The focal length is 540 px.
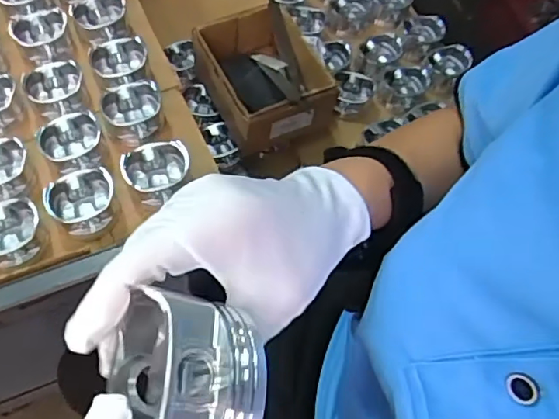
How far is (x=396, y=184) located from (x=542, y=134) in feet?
0.332

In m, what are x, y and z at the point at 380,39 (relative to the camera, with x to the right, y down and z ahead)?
(0.169, -0.289, 0.943)

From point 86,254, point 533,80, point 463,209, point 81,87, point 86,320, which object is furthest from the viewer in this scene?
point 81,87

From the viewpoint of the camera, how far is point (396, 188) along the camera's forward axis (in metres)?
0.360

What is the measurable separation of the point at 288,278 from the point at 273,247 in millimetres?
18

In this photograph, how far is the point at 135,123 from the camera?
629 mm

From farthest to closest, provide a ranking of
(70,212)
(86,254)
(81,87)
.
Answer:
(81,87)
(70,212)
(86,254)

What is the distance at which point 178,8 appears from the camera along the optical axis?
1036 mm

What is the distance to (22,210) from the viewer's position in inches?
22.99

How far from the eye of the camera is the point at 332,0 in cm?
98.2

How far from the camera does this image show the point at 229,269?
10.12 inches

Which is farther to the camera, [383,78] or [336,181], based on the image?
[383,78]

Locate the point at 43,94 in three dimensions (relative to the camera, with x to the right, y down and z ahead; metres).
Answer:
(-0.305, -0.149, 0.661)

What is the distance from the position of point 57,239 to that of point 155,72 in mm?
262

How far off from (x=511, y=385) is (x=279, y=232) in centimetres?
11.3

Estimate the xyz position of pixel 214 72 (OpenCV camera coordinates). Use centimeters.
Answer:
(-9.5, -20.0, 77.7)

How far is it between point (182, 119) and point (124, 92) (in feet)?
0.268

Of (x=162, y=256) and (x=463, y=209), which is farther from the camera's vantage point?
(x=463, y=209)

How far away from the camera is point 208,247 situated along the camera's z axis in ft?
0.818

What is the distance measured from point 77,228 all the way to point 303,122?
370mm

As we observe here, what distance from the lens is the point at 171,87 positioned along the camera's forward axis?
27.81 inches

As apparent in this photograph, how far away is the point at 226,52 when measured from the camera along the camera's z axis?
85.4 cm

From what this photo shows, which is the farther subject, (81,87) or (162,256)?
(81,87)
